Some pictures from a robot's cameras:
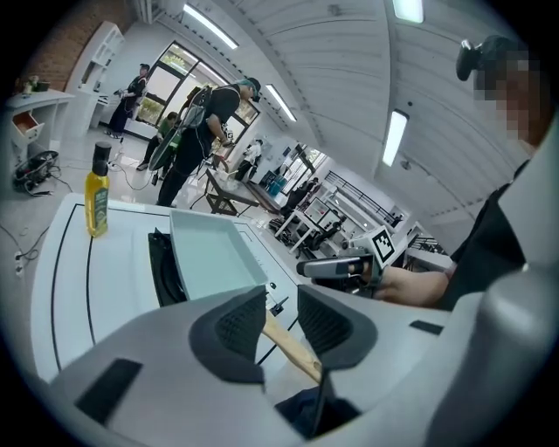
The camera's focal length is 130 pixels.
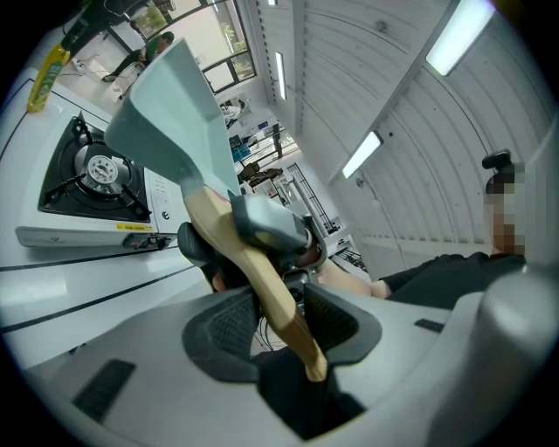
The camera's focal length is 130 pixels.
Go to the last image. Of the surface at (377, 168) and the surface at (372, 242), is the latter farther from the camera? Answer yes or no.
yes

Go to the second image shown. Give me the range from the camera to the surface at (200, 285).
0.35 m from the camera.

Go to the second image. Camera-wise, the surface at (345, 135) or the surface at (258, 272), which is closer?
The surface at (258, 272) sits closer.

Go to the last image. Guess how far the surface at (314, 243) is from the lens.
Around 0.16 m.

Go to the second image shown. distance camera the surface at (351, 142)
Around 2.07 m.

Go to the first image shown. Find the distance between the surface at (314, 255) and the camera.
It's 3.15 m away.

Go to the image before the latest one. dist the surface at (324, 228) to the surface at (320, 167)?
Looks like 2.87 m.

